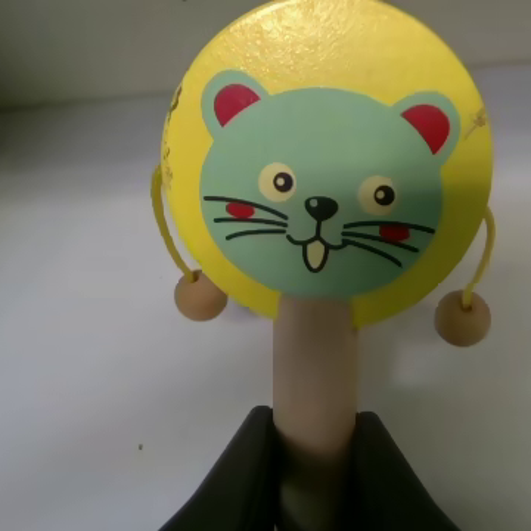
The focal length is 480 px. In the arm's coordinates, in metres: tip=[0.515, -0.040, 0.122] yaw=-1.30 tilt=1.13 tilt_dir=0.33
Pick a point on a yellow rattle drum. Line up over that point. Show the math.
Yellow rattle drum: at (323, 186)
Spot straight below the gripper: (319, 418)
Offset right in the image ≈ 0.005 m
Offset up in the image ≈ 0.019 m
Image right, in the arm's axes = (cos(yaw), sin(yaw)) = (cos(-1.30), sin(-1.30)) = (0.267, -0.964)
Image up, in the arm's axes = (-sin(yaw), cos(yaw)) = (0.964, 0.267)
Move = offset right * image right + offset up * image up = 0.005 * (0.267, -0.964) + 0.019 * (0.964, 0.267) = (0.020, 0.000) m
New position = tip + move = (0.515, -0.040) + (0.020, 0.000) = (0.535, -0.040) m
Distance to move = sqrt(0.020^2 + 0.000^2) = 0.02000 m
Lined up before the move (within 0.02 m)? 0.02000 >= 0.02, so no
